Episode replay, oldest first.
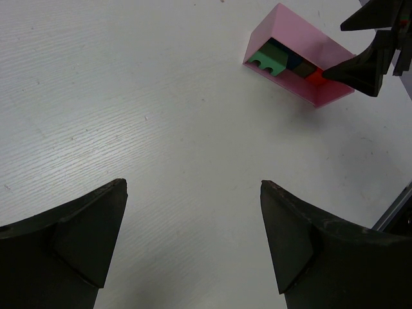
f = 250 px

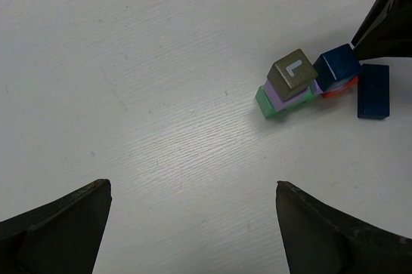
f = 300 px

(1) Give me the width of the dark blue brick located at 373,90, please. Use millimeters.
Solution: ~33 millimetres.
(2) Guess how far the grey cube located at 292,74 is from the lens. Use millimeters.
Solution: ~251 millimetres.
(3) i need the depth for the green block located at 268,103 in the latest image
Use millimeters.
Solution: ~309 millimetres.
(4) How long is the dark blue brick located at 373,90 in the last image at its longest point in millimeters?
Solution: ~62 millimetres.
